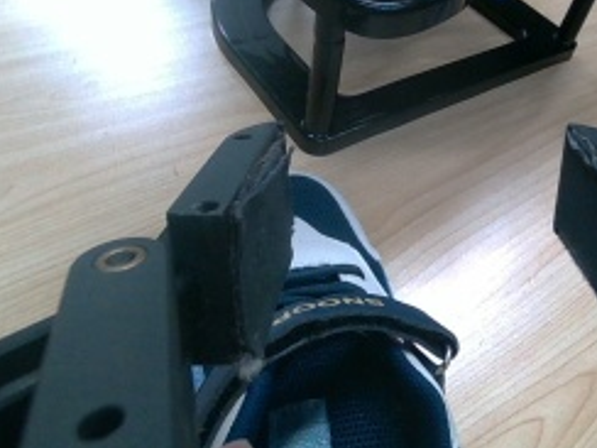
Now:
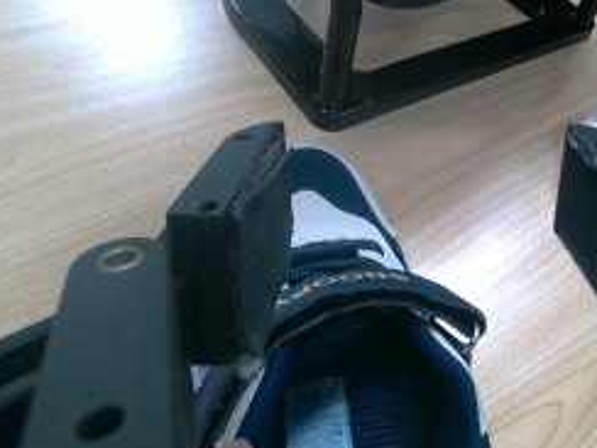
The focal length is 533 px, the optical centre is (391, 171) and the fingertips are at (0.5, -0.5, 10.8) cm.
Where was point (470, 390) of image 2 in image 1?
[442, 411]
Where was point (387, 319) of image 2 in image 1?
[366, 343]
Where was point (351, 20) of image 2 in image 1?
[334, 49]
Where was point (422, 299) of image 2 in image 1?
[396, 324]
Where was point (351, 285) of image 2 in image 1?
[328, 311]
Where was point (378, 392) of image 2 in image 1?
[357, 413]
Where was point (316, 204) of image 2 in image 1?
[301, 230]
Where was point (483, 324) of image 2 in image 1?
[455, 346]
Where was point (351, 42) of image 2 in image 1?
[335, 70]
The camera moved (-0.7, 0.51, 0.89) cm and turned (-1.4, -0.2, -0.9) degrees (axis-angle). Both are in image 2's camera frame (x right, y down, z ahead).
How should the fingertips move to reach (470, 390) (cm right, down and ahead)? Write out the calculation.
In image 1: (442, 411)
Lens distortion: small
With the camera's turn undone = (442, 411) rotated by (1.4, 0.2, 0.9) degrees = (440, 396)
Disparity in x = 440 − 470 = -30 px
Pixels from centre = 440 − 391 = 49 px
Depth = (focal length × move right − pixels from centre × move ahead) / disparity = (533 × (-0.7) − 49 × 0.89) / (-30) = (-373.1 − 43.61) / (-30) = -416.71 / (-30) = 13.9 cm
Right of the camera = (x − centre x) × depth / focal length = (470 − 391) × 13.9 / 533 = 2.1 cm
Down from the camera = (y − centre y) × depth / focal length = (390 − 171) × 13.9 / 533 = 5.7 cm
Offset = (right, down, depth) − fingertips = (2.1, 5.7, 13.9) − (0.5, -0.5, 10.8) = (1.6, 6.2, 3.1) cm
Between the fingers? no
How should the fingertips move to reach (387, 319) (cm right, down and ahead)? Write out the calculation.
In image 1: (366, 343)
Lens distortion: small
With the camera's turn undone = (366, 343) rotated by (1.4, 0.2, 0.9) degrees = (365, 328)
Disparity in x = 365 − 387 = -22 px
Pixels from centre = 365 − 391 = -26 px
Depth = (focal length × move right − pixels from centre × move ahead) / disparity = (533 × (-0.7) − (-26) × 0.89) / (-22) = (-373.1 − (-23.14)) / (-22) = -349.96 / (-22) = 15.9 cm
Right of the camera = (x − centre x) × depth / focal length = (387 − 391) × 15.9 / 533 = -0.1 cm
Down from the camera = (y − centre y) × depth / focal length = (319 − 171) × 15.9 / 533 = 4.4 cm
Offset = (right, down, depth) − fingertips = (-0.1, 4.4, 15.9) − (0.5, -0.5, 10.8) = (-0.6, 4.9, 5.1) cm
Between the fingers? no
